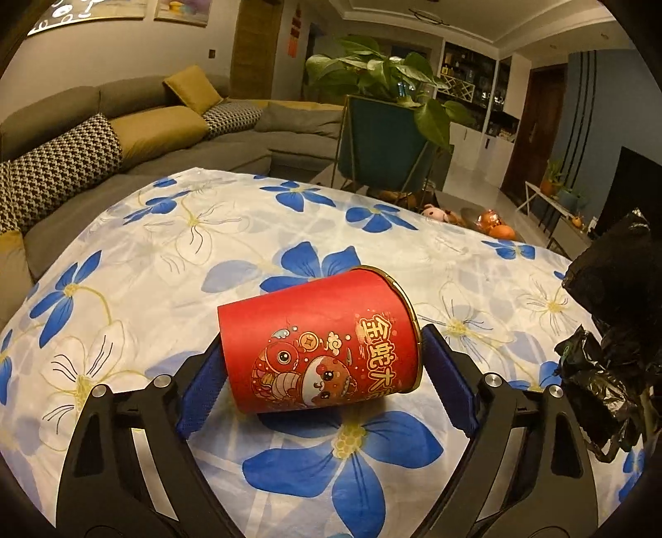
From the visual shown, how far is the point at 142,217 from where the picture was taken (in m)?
0.23

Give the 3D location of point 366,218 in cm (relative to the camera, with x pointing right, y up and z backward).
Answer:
(4.6, 5.7, -30.3)

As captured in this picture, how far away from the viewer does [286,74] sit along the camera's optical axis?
2.85 m

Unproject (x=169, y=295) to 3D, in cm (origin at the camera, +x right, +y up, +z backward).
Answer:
(-11.0, -2.1, -14.9)

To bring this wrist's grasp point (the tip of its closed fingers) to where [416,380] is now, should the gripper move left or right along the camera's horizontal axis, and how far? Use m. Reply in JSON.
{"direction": "right", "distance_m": 0.041}

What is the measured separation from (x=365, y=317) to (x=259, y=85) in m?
3.30

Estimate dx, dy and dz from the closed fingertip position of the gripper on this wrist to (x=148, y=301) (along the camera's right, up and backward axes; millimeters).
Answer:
(-123, 10, -9)

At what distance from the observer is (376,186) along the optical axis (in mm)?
424

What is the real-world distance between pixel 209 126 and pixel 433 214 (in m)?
1.50

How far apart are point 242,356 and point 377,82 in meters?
0.38

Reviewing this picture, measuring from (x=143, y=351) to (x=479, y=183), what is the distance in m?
4.09

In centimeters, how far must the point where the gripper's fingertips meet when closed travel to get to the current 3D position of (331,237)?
14.4

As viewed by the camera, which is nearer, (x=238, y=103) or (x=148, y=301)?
(x=148, y=301)

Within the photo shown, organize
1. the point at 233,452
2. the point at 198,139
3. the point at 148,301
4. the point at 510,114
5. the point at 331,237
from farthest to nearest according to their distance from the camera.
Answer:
the point at 510,114
the point at 198,139
the point at 331,237
the point at 148,301
the point at 233,452

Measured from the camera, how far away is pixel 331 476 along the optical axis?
9.0 centimetres

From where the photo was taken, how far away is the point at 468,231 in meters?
0.33

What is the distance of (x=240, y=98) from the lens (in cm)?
222.6

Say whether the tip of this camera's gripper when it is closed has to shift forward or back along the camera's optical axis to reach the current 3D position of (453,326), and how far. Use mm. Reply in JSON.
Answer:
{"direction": "forward", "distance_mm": 51}

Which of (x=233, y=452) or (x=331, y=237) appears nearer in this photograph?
(x=233, y=452)

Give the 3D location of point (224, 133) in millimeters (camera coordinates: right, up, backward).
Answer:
(-708, 890, -1439)

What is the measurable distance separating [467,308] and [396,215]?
175 millimetres

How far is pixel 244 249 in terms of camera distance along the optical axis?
0.692 feet

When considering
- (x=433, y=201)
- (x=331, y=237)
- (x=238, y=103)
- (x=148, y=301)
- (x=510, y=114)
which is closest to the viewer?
(x=148, y=301)

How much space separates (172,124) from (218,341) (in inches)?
58.81

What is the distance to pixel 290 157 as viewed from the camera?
131.7 centimetres

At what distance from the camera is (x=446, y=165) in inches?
68.77

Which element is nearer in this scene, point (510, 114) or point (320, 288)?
point (320, 288)
